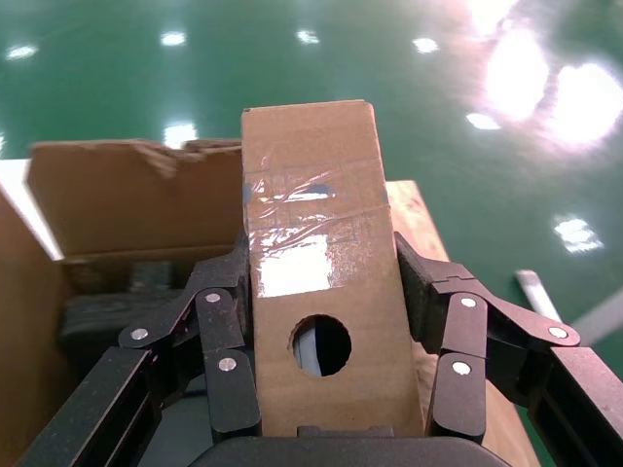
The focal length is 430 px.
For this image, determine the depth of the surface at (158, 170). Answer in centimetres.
38 centimeters.
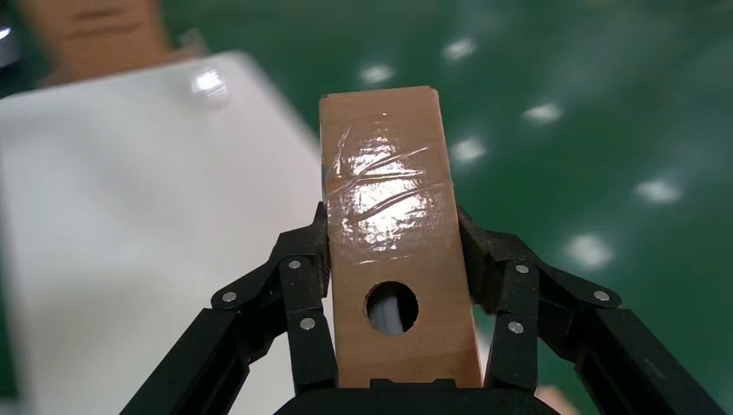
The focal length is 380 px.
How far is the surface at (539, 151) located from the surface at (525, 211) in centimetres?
21 centimeters.
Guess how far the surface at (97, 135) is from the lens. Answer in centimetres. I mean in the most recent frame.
76 centimeters.
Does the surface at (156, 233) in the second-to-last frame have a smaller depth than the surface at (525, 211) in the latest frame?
Yes.
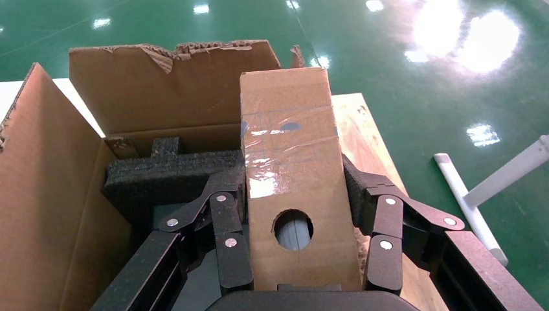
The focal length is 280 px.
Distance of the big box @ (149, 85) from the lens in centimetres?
38 centimeters.
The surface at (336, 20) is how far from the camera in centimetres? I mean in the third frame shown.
209 centimeters.
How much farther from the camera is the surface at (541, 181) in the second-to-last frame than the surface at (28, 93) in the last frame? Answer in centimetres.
59 centimeters.
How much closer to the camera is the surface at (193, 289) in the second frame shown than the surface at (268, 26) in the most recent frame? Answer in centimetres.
137 centimeters.
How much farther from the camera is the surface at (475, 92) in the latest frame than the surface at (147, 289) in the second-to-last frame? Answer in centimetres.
127 centimeters.
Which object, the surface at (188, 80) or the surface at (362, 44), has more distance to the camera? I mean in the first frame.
The surface at (362, 44).
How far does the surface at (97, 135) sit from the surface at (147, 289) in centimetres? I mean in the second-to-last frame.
39 centimeters.
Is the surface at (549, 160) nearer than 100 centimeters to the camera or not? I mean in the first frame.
No.
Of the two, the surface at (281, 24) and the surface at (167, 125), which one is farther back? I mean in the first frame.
The surface at (281, 24).
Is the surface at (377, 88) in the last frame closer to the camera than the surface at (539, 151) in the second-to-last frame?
No.
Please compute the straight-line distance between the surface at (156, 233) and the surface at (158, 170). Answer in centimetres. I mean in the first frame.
9 centimeters.
